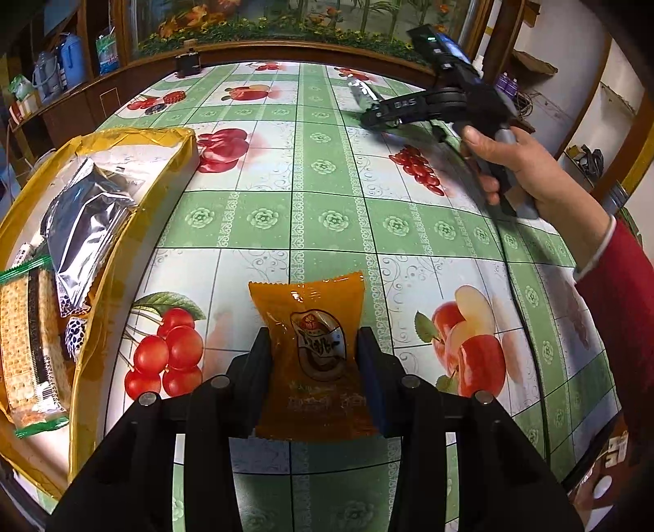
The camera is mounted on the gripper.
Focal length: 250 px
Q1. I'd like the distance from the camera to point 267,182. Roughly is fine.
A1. Roughly 20 cm

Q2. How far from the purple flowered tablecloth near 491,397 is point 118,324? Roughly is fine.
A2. I don't see any purple flowered tablecloth in this image.

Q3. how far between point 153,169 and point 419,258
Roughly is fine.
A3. Roughly 25 cm

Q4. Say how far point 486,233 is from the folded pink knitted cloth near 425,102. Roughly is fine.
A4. I don't see a folded pink knitted cloth.

